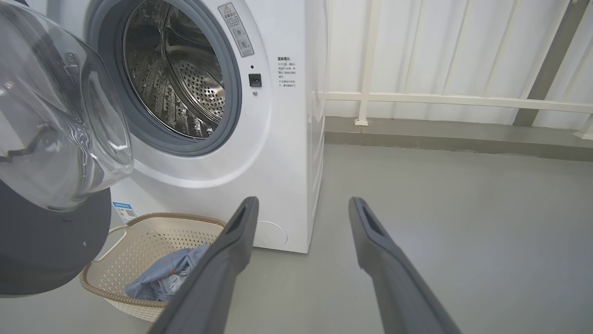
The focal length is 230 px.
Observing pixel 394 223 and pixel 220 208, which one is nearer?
pixel 220 208

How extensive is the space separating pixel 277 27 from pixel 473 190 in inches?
35.18

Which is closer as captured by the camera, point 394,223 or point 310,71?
point 310,71

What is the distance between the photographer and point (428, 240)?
0.64 m

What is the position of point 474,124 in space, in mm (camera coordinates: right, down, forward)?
(951, -224, 1177)

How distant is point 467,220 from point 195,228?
0.81 m

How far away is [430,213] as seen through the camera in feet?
2.42

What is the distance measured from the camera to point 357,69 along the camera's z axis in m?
1.11

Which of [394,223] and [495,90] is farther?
[495,90]

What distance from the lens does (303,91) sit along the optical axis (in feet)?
1.26

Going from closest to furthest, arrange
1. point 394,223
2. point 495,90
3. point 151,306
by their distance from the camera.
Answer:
point 151,306, point 394,223, point 495,90

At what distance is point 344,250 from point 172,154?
1.662 feet

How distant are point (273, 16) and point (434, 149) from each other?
106.9cm

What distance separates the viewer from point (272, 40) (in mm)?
350

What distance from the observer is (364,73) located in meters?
1.08

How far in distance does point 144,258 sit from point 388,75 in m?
1.21

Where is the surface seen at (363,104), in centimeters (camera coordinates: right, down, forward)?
(34.5, -31.6, 114.4)

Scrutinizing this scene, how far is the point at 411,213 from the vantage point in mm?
741

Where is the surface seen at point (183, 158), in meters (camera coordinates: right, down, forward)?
(-0.260, -0.018, 0.527)

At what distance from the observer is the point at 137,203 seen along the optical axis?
0.62 metres

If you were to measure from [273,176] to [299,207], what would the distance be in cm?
9.5

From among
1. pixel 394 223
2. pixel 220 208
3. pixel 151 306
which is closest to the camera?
pixel 151 306

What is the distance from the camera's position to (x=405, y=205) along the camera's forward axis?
779 millimetres
